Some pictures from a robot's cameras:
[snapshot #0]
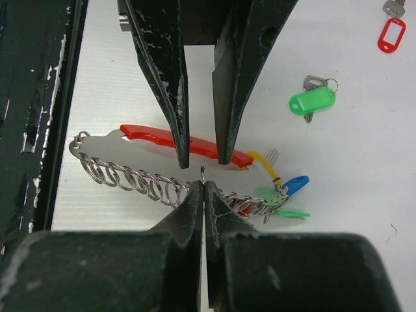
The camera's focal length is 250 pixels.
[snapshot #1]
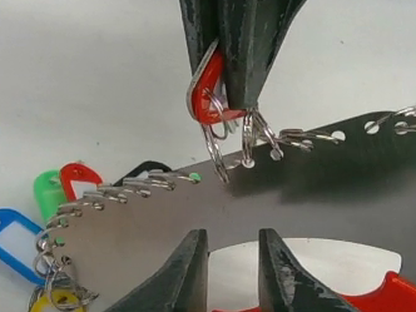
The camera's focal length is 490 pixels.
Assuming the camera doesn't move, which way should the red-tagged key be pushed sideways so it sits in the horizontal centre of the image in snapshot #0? left
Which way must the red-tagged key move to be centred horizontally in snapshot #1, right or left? right
